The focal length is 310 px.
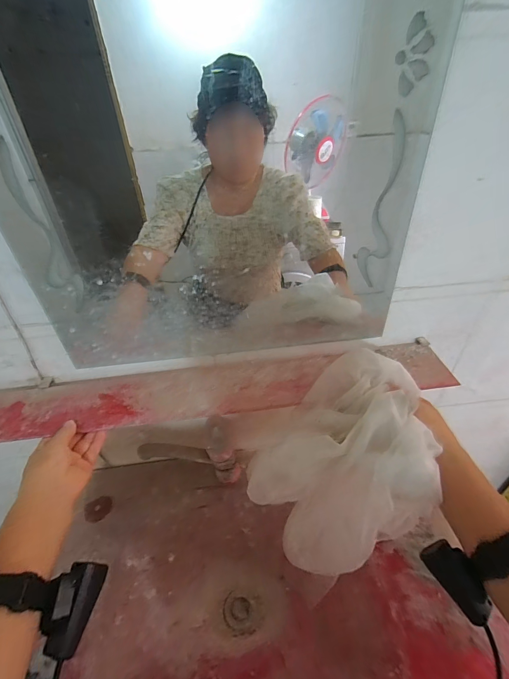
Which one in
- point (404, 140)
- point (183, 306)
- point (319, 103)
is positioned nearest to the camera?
point (404, 140)

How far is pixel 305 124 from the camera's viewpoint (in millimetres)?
1570

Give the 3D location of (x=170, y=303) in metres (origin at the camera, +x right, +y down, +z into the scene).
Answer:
(-0.118, -0.051, 0.440)

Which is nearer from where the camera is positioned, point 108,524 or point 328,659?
point 328,659

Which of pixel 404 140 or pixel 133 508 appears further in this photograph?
pixel 133 508

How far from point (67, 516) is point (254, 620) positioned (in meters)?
0.442

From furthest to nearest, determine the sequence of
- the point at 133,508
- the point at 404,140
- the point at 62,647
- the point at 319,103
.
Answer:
the point at 319,103
the point at 133,508
the point at 404,140
the point at 62,647

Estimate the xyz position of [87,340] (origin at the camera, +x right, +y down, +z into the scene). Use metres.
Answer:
(-0.248, 0.001, 0.464)

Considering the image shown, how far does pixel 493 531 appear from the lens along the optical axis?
0.321 meters

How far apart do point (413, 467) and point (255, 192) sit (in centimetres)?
77.1

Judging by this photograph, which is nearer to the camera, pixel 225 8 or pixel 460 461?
pixel 460 461

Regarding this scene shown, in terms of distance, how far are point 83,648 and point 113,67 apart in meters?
2.340

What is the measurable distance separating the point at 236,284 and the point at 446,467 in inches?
29.55

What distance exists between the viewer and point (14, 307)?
423 millimetres

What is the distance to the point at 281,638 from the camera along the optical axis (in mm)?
543

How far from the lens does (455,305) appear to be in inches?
20.20

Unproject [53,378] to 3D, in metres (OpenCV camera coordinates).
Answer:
(-0.324, 0.063, 0.503)

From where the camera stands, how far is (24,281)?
0.399 metres

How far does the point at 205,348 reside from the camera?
0.495 m

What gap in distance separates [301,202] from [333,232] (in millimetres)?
767

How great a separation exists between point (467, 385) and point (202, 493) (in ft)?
1.971

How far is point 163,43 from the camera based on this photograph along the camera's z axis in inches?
65.00

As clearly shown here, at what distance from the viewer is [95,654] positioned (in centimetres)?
48.0
